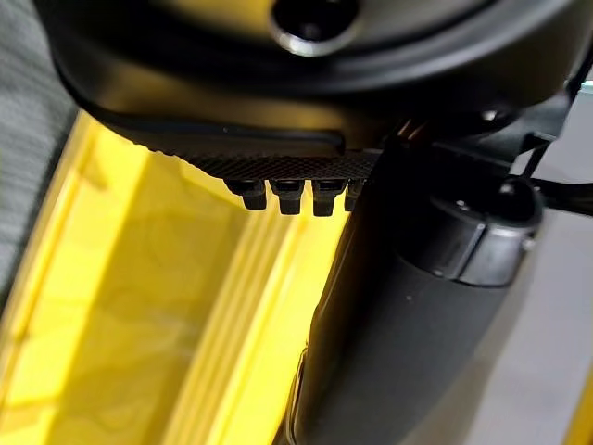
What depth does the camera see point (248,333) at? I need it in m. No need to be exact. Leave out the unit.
0.20

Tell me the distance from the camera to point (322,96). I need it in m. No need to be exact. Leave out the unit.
0.04

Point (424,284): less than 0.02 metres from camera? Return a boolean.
False

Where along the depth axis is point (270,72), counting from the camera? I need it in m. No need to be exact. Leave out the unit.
0.04

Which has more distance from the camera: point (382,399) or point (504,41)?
point (382,399)

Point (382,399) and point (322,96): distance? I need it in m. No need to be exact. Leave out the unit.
0.06

